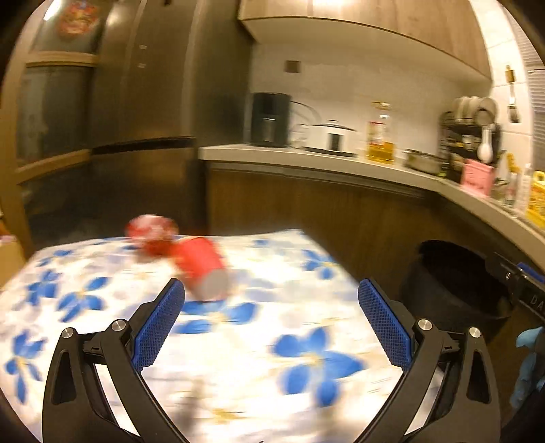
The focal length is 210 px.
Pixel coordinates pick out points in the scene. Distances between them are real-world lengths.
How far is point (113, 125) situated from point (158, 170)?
1.234 ft

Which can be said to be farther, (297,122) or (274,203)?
(297,122)

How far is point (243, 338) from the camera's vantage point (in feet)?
0.67

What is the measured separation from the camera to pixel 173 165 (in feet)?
2.35

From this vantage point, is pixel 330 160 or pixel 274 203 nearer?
pixel 330 160

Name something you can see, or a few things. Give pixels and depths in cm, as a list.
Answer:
- red paper cup (201,269): 24.3 cm
- blue-flowered cloth table (238,341): 20.0 cm

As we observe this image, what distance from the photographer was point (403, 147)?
43.25 inches

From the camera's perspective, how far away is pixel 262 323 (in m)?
0.23

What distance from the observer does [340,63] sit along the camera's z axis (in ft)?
3.25

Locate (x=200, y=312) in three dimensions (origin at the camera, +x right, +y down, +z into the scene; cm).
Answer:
(-8.7, 11.0, 23.3)

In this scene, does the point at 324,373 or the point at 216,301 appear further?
the point at 216,301

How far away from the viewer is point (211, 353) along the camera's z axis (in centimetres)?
18.1

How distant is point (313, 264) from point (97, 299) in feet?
1.22

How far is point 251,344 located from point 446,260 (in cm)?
39.6

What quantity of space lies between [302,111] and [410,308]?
3.989 feet

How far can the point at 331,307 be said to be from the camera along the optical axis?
274mm

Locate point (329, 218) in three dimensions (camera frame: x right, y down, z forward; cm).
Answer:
(23.2, -1.7, 81.0)

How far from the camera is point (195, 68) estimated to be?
1.968 ft
